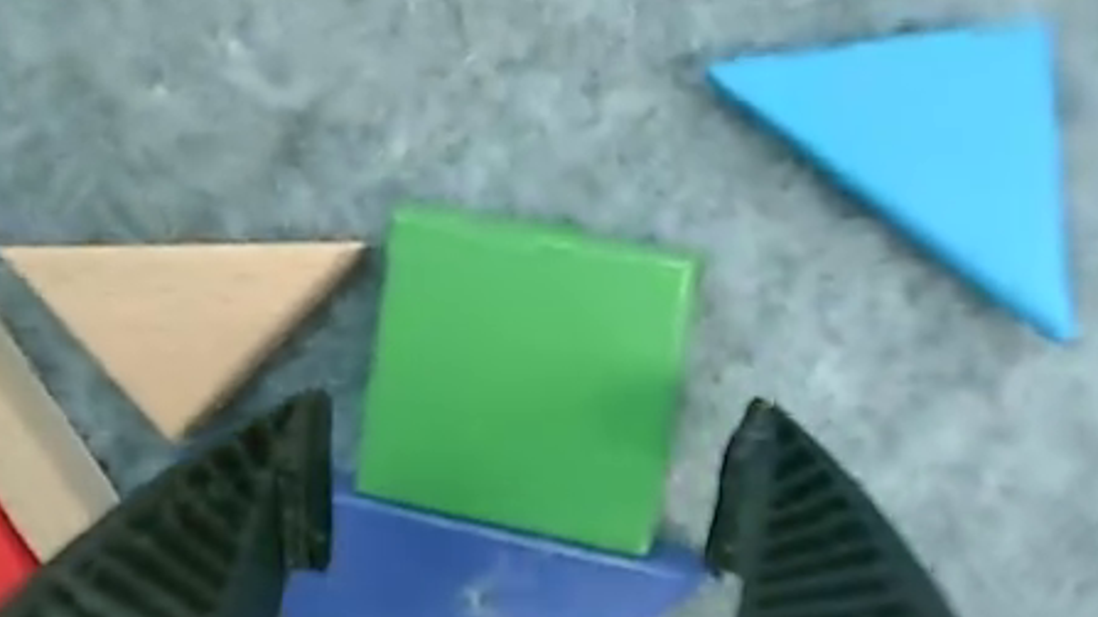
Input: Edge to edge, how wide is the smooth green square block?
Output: That'd be about 3.5 cm.
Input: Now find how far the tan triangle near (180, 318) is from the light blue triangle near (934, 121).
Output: roughly 8.8 cm
